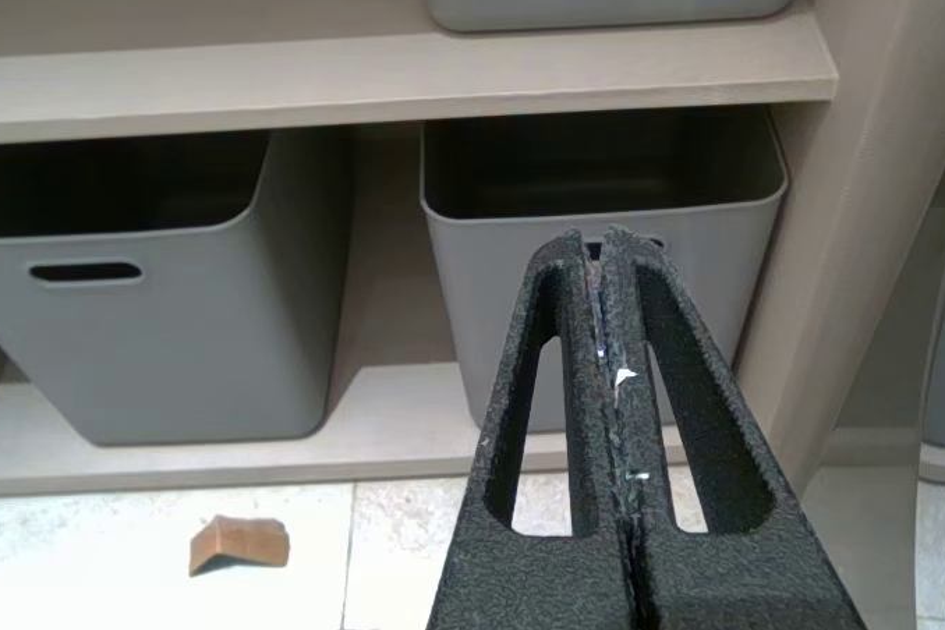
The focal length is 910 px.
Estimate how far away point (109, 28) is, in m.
0.581
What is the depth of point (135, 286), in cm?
65.7
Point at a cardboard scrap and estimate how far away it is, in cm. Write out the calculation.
Position in the image: (234, 541)
Edges: (190, 547), (287, 537)
Size in the image = √((287 − 190)² + (547 − 537)²) = 98 px
Actual size ≈ 8.7 cm
Depth = focal length × actual size / size in the image = 910 × 8.7 / 98 = 80.8 cm
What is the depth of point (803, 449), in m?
0.734
